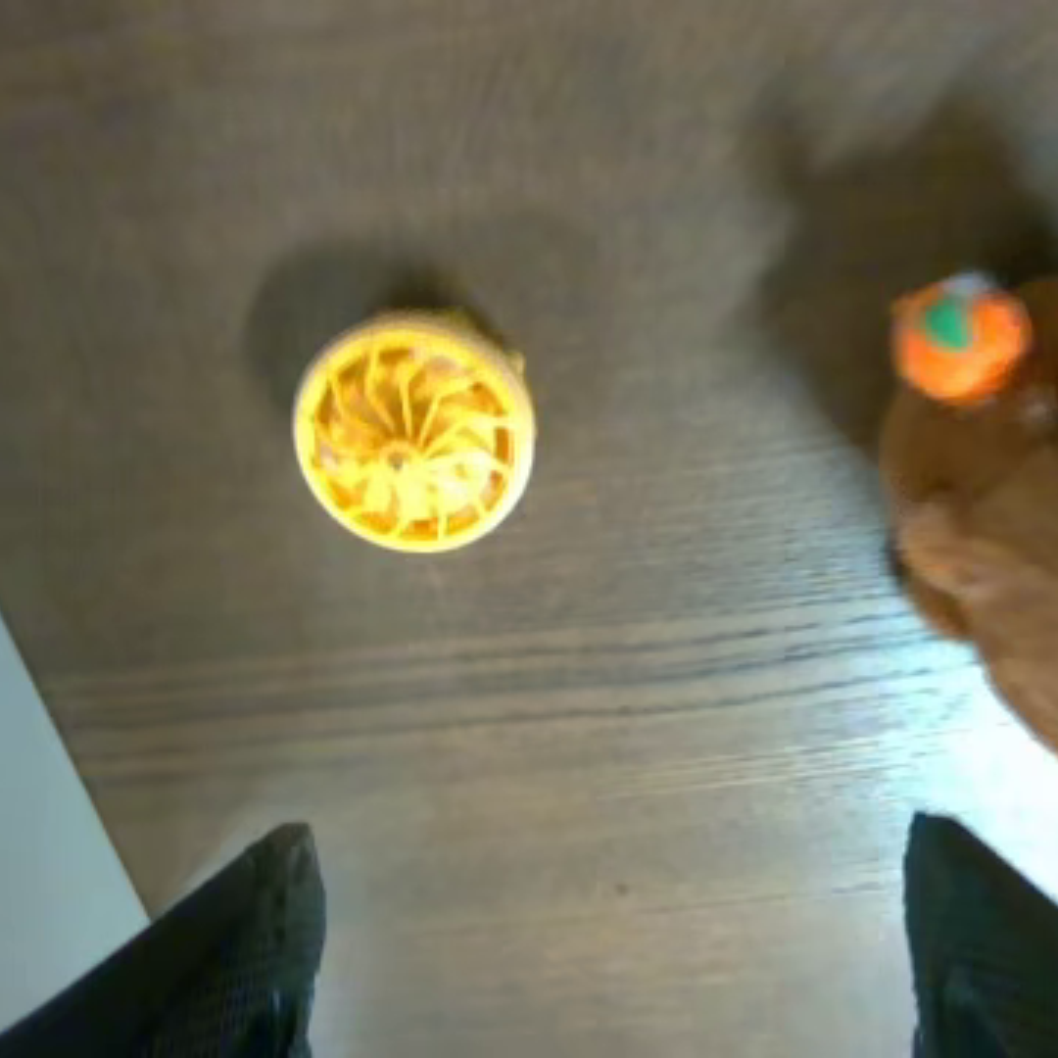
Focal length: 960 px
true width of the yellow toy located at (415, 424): 5.1 cm
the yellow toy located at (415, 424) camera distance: 19.9 cm
